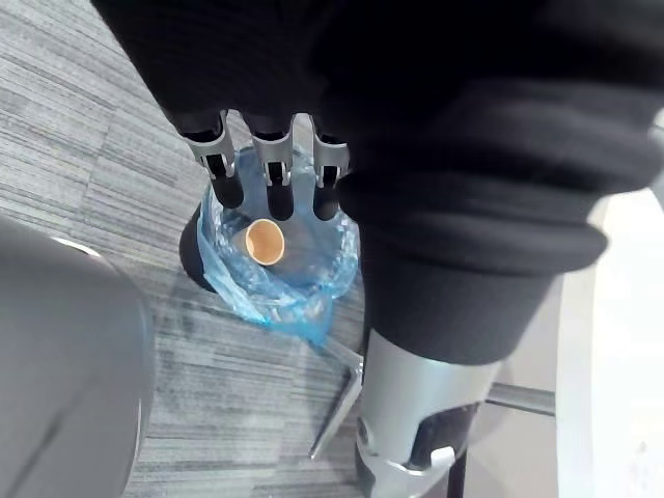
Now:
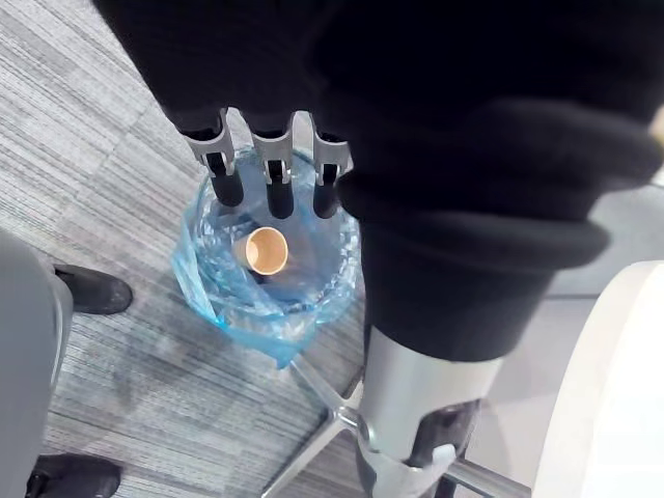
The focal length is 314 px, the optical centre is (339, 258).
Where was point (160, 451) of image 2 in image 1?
[216, 443]
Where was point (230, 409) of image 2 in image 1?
[266, 390]
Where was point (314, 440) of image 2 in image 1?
[344, 399]
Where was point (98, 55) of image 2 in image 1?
[45, 85]
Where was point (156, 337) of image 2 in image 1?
[184, 346]
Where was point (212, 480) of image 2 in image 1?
[266, 455]
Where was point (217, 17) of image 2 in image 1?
on the gripper
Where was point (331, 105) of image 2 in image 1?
on the gripper
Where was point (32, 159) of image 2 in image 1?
[14, 207]
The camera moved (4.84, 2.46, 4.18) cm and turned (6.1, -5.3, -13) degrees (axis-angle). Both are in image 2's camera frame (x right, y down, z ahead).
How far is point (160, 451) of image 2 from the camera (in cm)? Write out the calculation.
Same point in image 1: (216, 443)
Lens distortion: small
Without the rotation = (216, 443) rotated by (-6.1, 5.3, 13) degrees = (199, 451)
Shift in x = 199 - 160 = 39 px
Pixels from centre = 199 - 339 = -140 px
Depth = (focal length × move right - pixels from centre × move ahead) / shift = (314 × 4.84 - (-140) × 4.18) / 39 = (1519.76 - (-585.2)) / 39 = 2104.96 / 39 = 54.0 cm
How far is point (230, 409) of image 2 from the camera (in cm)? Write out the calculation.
Same point in image 1: (266, 390)
Lens distortion: small
Without the rotation = (266, 390) rotated by (-6.1, 5.3, 13) degrees = (261, 410)
Shift in x = 261 - 230 = 31 px
Pixels from centre = 261 - 339 = -78 px
Depth = (focal length × move right - pixels from centre × move ahead) / shift = (314 × 4.84 - (-78) × 4.18) / 31 = (1519.76 - (-326.04)) / 31 = 1845.8 / 31 = 59.5 cm
